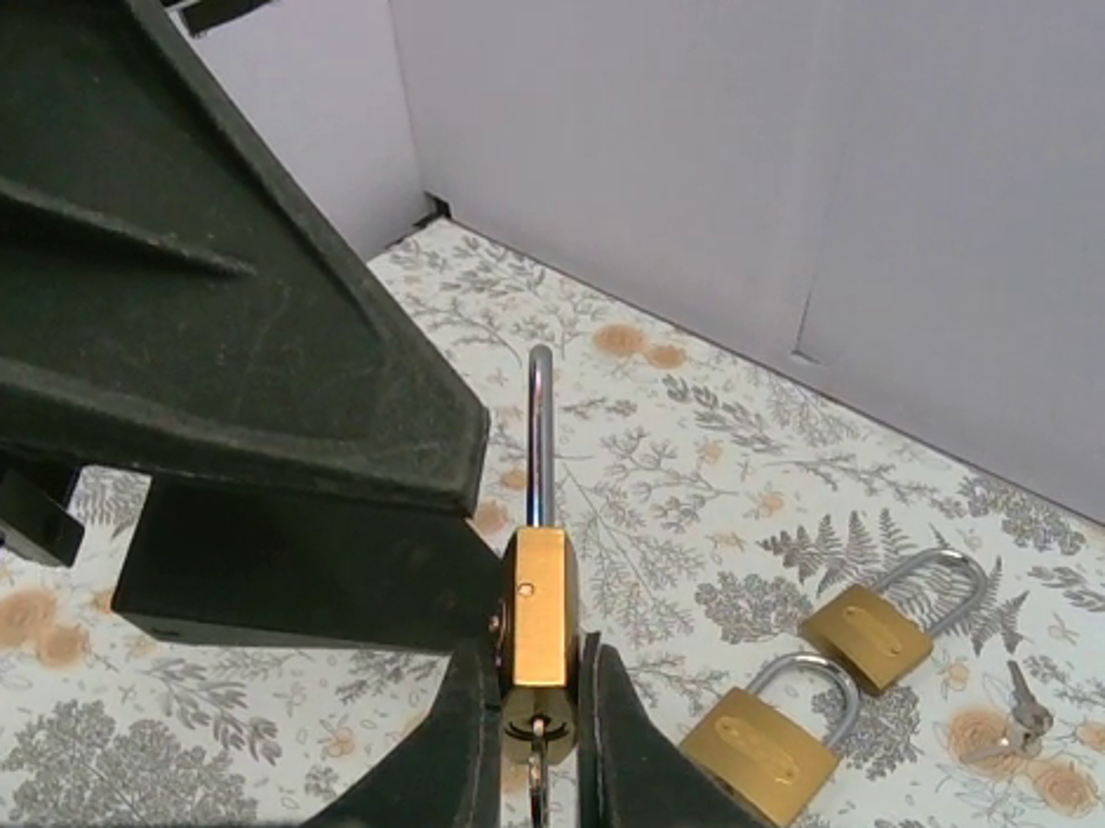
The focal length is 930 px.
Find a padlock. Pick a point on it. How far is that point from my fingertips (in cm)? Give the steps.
Where the fingertips would meet: at (547, 668), depth ≈ 14.9 cm
Padlock: at (746, 744), depth ≈ 46.7 cm
Forward = object depth − fingertip depth = 46.7 − 14.9 = 31.8 cm
Right of the fingertips ≈ 9.8 cm
Down from the fingertips ≈ 8.0 cm
Straight-line distance = √(forward² + right² + down²) = √(31.8² + 9.8² + 8.0²) = 34.2 cm
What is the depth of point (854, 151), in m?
0.56
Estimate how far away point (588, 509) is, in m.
0.60
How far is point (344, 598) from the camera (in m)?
0.17
